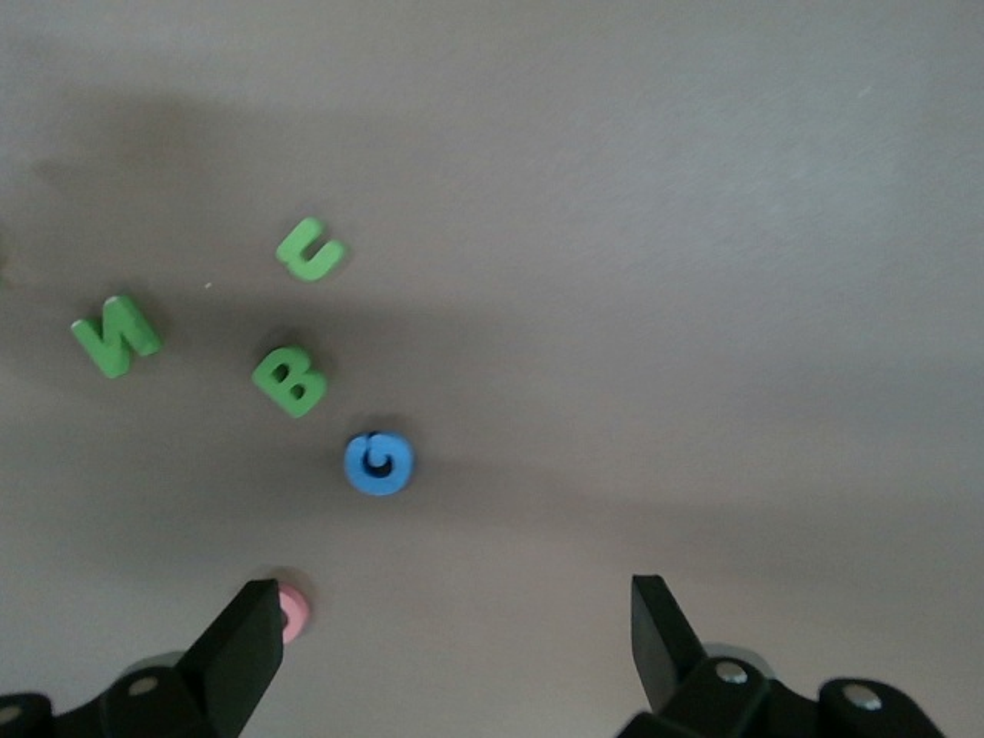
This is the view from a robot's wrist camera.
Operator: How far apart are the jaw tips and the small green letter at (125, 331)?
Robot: 21.5 cm.
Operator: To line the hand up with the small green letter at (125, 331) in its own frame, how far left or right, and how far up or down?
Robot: 16.3 cm left; 6.5 cm up.
